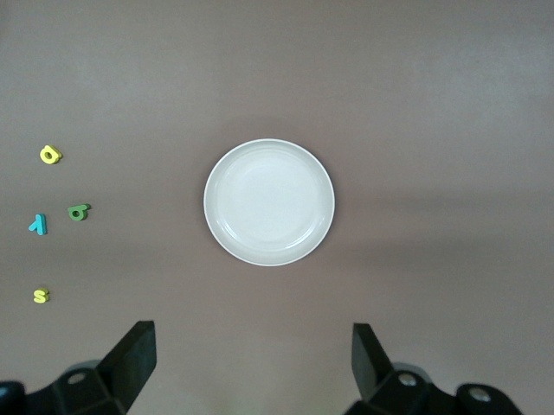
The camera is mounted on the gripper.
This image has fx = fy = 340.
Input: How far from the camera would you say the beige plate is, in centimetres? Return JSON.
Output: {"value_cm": 52.8}
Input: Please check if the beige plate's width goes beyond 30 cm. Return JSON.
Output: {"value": false}
